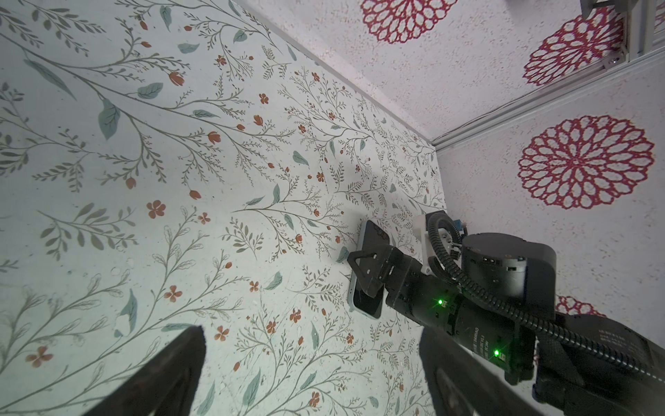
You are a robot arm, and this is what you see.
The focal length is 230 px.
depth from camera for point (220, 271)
25.7 centimeters.

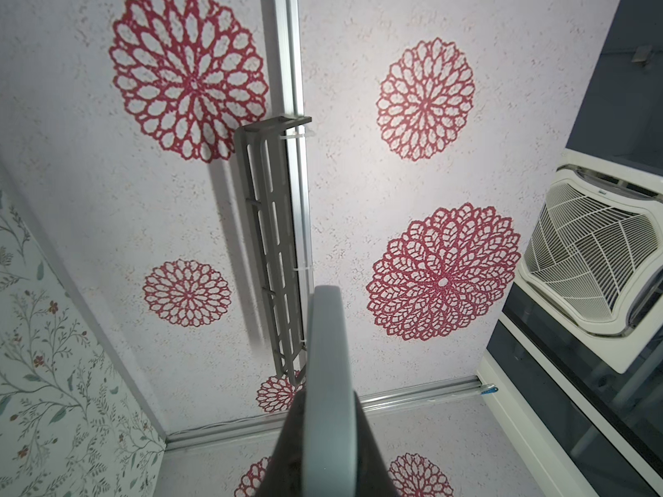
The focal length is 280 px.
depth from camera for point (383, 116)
46.5 centimeters.

